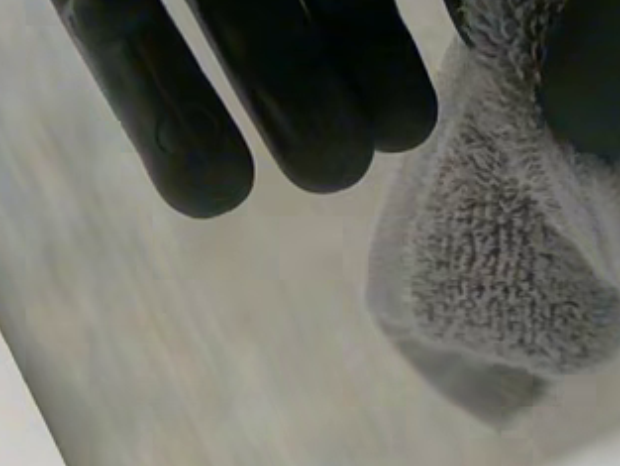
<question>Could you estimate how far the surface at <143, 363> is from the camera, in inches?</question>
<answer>approximately 23.4 in</answer>
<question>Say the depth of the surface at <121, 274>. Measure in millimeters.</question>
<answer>approximately 594 mm</answer>
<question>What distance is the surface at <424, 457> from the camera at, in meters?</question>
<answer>approximately 0.563 m</answer>
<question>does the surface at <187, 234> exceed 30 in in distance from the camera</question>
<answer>no</answer>
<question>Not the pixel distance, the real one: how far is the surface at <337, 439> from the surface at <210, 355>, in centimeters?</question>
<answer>approximately 11.0 cm</answer>
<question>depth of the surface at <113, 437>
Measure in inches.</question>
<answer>approximately 23.8 in</answer>
